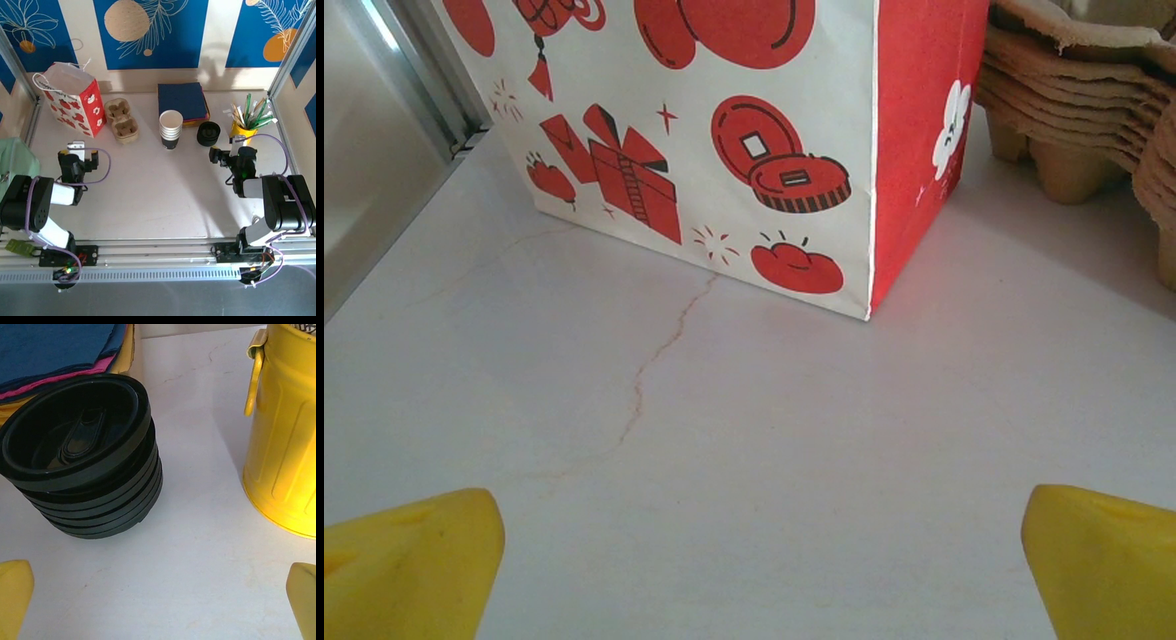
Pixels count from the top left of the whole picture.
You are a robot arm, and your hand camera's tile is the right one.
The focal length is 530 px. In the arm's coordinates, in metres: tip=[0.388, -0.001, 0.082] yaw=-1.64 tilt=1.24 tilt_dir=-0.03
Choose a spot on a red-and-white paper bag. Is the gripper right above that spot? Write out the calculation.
Red-and-white paper bag: at (724, 133)
Spot straight below the gripper: (792, 626)
Error right in the image ≈ -0.009 m
Error up in the image ≈ 0.129 m
Image right, in the arm's axes = (cos(yaw), sin(yaw)) = (cos(-1.64), sin(-1.64)) = (-0.069, -0.998)
Image up, in the arm's axes = (-sin(yaw), cos(yaw)) = (0.998, -0.069)
Move = error right × image right + error up × image up = -0.009 × (-0.069, -0.998) + 0.129 × (0.998, -0.069) = (0.129, 0.000) m
New position = tip + move = (0.388, -0.001) + (0.129, 0.000) = (0.517, -0.001) m
Distance to move = √(0.129² + 0.000²) = 0.129 m
Lined up (within 0.02 m)? 0.129 ≥ 0.02, so no
